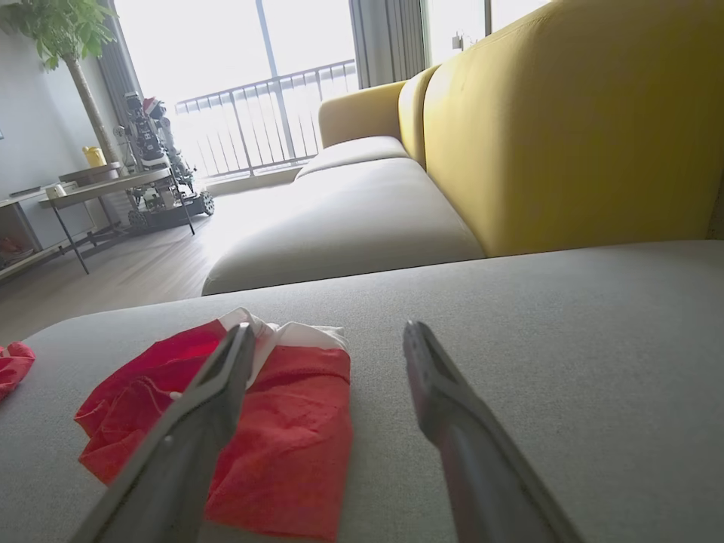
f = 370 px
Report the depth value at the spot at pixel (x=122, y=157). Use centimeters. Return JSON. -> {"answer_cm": 259.6}
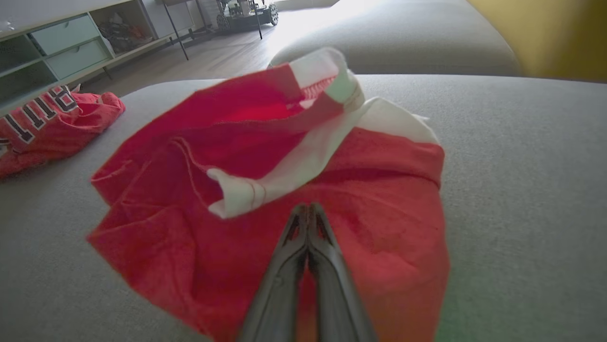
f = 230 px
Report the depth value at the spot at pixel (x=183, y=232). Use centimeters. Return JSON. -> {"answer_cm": 10.5}
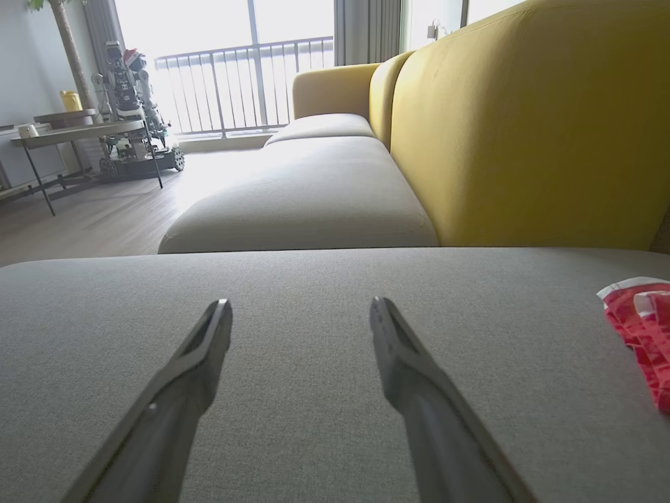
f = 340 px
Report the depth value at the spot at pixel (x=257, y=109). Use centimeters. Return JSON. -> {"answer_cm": 305.5}
